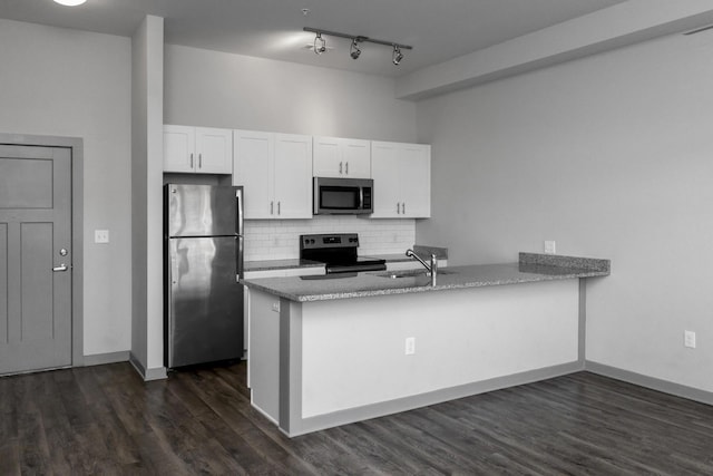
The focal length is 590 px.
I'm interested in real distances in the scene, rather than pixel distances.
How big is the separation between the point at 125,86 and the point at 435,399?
12.5ft

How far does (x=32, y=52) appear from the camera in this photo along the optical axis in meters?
4.90

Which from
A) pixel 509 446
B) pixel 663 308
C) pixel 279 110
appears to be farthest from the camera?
pixel 279 110

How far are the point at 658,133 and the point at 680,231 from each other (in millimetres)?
750

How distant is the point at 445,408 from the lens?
3977 millimetres

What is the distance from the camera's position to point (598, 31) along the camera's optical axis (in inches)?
175

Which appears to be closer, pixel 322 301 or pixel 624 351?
pixel 322 301

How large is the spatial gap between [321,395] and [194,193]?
2.21 meters

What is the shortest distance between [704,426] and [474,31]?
3411mm

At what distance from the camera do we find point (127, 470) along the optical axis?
3.01 meters

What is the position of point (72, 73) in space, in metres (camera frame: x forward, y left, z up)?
(5.06, 2.44, 1.42)

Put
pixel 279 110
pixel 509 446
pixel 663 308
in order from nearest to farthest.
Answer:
pixel 509 446 → pixel 663 308 → pixel 279 110

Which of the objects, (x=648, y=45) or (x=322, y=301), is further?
(x=648, y=45)

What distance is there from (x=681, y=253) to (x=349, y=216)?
3.40m

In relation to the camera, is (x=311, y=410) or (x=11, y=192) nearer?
(x=311, y=410)

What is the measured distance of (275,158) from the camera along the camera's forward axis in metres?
5.69

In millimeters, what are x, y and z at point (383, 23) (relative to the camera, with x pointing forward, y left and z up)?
(4820, -224, 1752)

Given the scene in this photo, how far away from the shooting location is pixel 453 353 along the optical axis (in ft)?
13.7

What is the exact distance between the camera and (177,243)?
4.87 metres

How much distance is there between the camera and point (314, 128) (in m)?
6.32

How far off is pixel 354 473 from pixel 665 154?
322 centimetres

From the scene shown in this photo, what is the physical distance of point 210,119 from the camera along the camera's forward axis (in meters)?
5.68

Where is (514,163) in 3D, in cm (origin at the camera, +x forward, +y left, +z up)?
(561, -150, 71)
